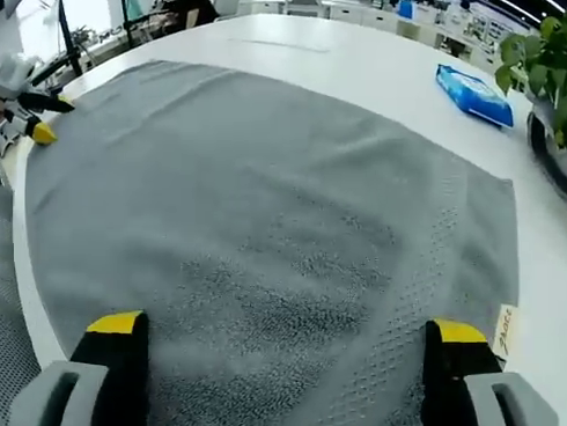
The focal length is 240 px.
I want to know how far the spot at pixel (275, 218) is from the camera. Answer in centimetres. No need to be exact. ~15 cm
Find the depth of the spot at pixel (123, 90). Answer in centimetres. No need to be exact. ~32 cm
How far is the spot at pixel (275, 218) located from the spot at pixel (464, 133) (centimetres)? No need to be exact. ~26 cm
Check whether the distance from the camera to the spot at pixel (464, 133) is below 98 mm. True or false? false
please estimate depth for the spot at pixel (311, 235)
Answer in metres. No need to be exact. ~0.15 m
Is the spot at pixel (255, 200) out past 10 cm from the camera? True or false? true
